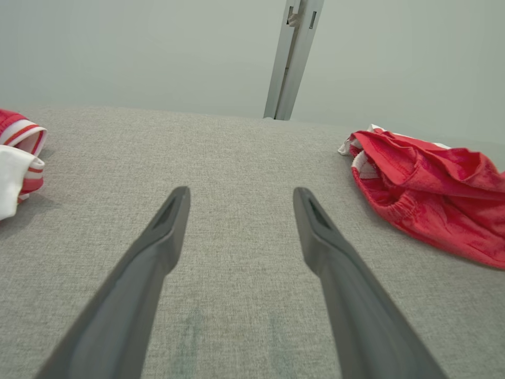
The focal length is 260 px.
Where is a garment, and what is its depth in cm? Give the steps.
Pixel: (483, 212)
Edge pixels: (443, 249), (468, 150)
Span in pixels = √((468 - 443)² + (249 - 150)²) = 102 px
Actual span ≈ 8.3 cm
Depth = focal length × actual span / span in pixels = 260 × 8.3 / 102 = 21.2 cm
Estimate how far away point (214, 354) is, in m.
0.137
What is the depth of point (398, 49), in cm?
61.3
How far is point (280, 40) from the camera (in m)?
0.581
